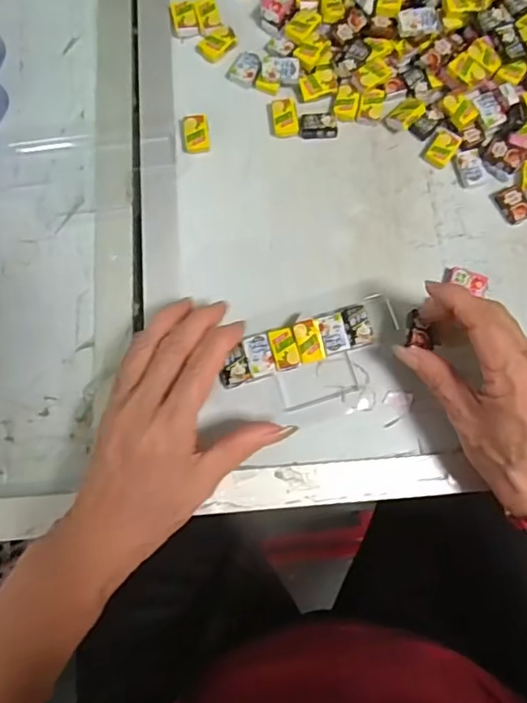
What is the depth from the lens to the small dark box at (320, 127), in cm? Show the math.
Edges: (299, 126), (337, 126)
True span parallel to the image plane: about 2.8 cm
Apparent span = 337 - 299 = 38 px
Focal length: about 550 px
Depth = focal length * true span / apparent span = 550 * 2.8 / 38 = 40.5 cm
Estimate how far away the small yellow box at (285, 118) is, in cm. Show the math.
Edges: (283, 98), (283, 138)
True span parallel to the image plane: about 2.8 cm
Apparent span = 138 - 98 = 40 px
Depth = focal length * true span / apparent span = 550 * 2.8 / 40 = 38.5 cm
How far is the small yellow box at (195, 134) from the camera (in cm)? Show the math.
Edges: (195, 114), (195, 154)
True span parallel to the image plane: about 2.8 cm
Apparent span = 154 - 114 = 40 px
Depth = focal length * true span / apparent span = 550 * 2.8 / 40 = 38.5 cm
